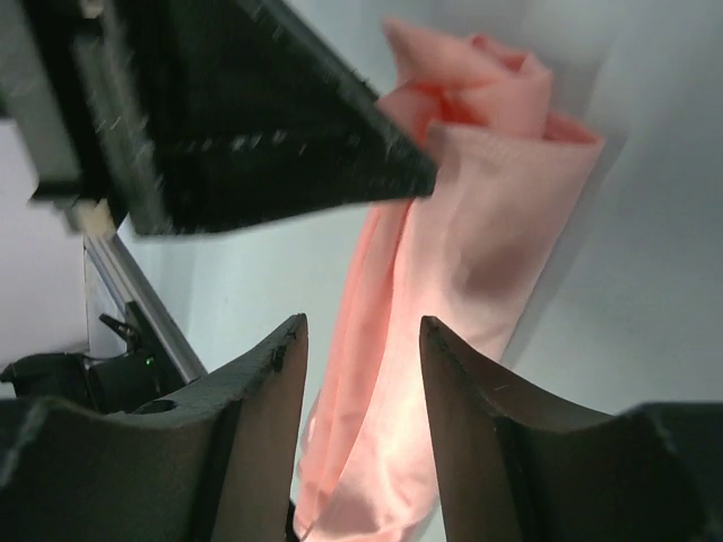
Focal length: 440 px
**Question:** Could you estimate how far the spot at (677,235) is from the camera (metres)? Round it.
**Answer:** 0.13 m

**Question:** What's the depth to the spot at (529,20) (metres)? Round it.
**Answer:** 0.15 m

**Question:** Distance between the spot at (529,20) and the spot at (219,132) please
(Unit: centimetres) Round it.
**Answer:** 11 cm

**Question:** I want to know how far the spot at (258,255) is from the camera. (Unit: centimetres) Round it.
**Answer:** 31 cm

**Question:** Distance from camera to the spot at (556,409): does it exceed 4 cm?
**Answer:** Yes

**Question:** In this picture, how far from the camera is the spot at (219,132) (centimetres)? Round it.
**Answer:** 12 cm

